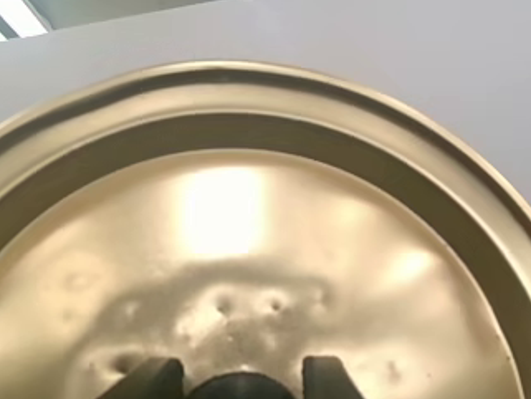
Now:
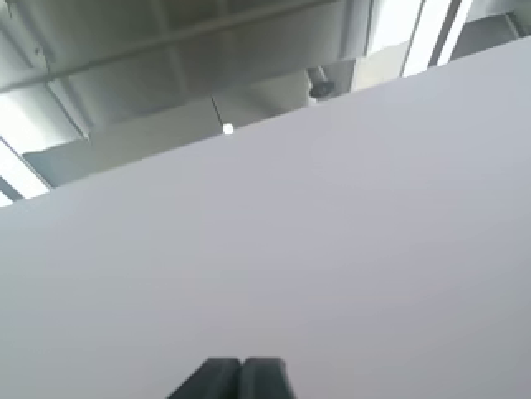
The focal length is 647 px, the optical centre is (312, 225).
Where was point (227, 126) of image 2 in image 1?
out of view
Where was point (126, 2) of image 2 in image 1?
out of view
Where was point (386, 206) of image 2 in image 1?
out of view
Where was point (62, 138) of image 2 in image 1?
out of view
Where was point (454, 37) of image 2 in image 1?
out of view
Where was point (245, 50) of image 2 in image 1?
out of view
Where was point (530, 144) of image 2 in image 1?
out of view
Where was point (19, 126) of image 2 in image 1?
out of view
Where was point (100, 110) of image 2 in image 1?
out of view
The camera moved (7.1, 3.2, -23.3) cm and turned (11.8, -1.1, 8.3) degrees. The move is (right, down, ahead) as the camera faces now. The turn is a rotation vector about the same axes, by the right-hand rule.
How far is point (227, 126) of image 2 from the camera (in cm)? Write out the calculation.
Same point in image 1: out of view, so can't triangulate
Estimated depth ~ 328.2 cm
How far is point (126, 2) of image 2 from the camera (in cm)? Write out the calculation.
Same point in image 1: out of view, so can't triangulate
Estimated depth ~ 219.6 cm
